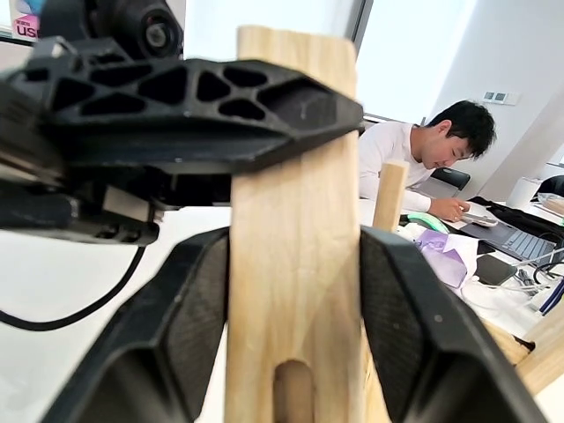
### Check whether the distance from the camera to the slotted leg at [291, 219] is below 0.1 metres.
Yes.

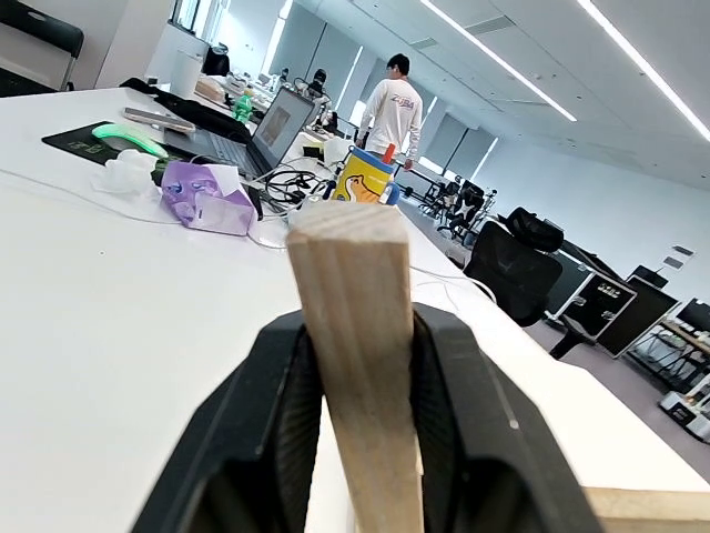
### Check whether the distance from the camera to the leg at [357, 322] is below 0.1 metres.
Yes.

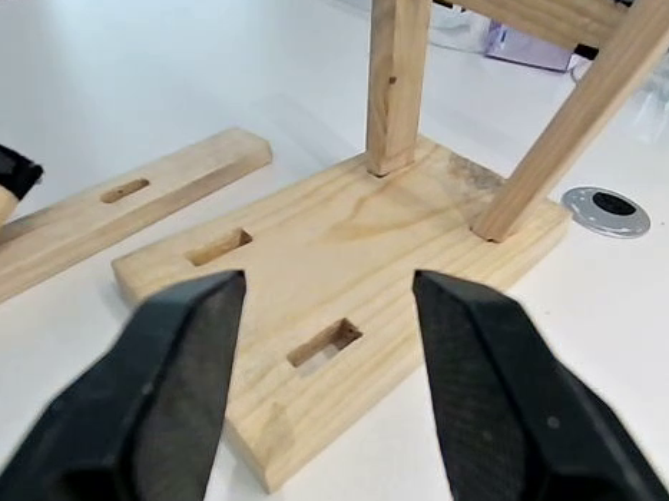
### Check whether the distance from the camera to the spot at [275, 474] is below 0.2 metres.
Yes.

